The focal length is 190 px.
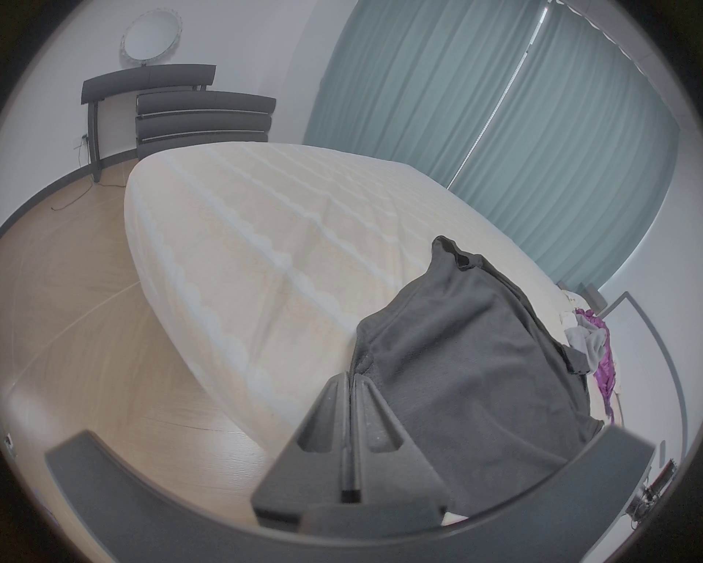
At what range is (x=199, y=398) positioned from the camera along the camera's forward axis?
337mm

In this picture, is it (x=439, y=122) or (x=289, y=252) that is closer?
(x=289, y=252)

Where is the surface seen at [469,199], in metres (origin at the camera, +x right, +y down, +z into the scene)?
(0.972, -0.685, 1.336)

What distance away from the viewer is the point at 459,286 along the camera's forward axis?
224 mm

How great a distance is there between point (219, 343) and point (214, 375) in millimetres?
31

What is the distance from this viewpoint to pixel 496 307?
0.740 ft

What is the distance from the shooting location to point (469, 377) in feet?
0.442

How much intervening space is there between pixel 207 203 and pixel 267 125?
196.4cm

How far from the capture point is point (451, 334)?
16.5 centimetres

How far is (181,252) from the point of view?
5.08 inches

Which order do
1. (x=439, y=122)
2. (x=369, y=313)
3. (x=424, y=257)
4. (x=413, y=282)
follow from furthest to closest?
(x=439, y=122) > (x=424, y=257) > (x=413, y=282) > (x=369, y=313)

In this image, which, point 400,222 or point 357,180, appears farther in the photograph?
point 357,180

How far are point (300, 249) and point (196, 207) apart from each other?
5.11 inches

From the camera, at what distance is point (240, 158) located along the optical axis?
0.893 ft

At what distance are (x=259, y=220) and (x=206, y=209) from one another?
2.43 inches

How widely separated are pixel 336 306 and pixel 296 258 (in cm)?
5.8

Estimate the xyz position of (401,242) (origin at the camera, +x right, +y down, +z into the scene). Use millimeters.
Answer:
(73, -58, 269)

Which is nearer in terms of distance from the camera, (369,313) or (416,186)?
(369,313)

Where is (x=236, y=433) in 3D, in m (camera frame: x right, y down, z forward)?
(-0.268, 0.353, 0.326)

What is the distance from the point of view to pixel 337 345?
0.132 metres

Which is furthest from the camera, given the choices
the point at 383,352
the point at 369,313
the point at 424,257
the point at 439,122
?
the point at 439,122

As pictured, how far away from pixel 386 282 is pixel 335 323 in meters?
0.079

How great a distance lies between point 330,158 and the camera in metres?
0.474
